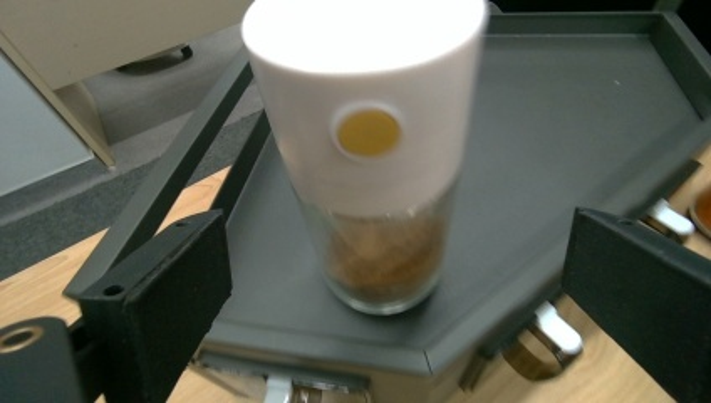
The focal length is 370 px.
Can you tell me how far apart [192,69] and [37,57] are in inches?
24.87

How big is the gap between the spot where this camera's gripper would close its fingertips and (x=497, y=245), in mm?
98

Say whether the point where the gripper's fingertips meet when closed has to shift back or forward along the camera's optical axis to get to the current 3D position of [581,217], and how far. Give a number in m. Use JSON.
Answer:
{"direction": "back", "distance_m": 0.027}

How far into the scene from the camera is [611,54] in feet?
0.933

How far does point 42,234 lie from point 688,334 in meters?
1.660

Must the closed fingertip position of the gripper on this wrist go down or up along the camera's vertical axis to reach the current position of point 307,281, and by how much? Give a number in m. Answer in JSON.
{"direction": "down", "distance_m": 0.033}

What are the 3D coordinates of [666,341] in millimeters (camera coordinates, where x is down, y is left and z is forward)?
(26, -58, 68)

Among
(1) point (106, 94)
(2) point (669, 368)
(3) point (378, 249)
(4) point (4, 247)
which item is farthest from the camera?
(1) point (106, 94)

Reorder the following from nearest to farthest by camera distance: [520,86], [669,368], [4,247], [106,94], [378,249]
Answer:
[669,368]
[378,249]
[520,86]
[4,247]
[106,94]

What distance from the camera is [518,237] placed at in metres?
0.189

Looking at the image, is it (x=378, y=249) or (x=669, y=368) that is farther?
(x=378, y=249)

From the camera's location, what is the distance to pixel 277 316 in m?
0.172

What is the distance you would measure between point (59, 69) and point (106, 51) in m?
0.171

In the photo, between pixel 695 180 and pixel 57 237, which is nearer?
pixel 695 180

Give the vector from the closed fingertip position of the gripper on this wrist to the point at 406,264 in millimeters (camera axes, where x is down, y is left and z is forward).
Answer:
(16, -9, 23)

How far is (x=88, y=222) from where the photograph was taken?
127.6cm

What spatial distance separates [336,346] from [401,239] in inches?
2.07

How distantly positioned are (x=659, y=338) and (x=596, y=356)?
20.5 centimetres

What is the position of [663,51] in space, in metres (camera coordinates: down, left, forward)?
(-0.115, -0.235, 0.276)

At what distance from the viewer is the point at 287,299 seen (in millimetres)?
178

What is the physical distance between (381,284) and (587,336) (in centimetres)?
18.4

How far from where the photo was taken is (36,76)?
3.996 feet

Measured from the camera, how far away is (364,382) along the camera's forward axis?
15.1 cm

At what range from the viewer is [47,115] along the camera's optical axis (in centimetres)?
125.6

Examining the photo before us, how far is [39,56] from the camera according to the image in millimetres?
1246

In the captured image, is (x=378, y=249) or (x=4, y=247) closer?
(x=378, y=249)

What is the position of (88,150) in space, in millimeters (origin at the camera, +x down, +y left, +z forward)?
(-198, 1028, 1386)
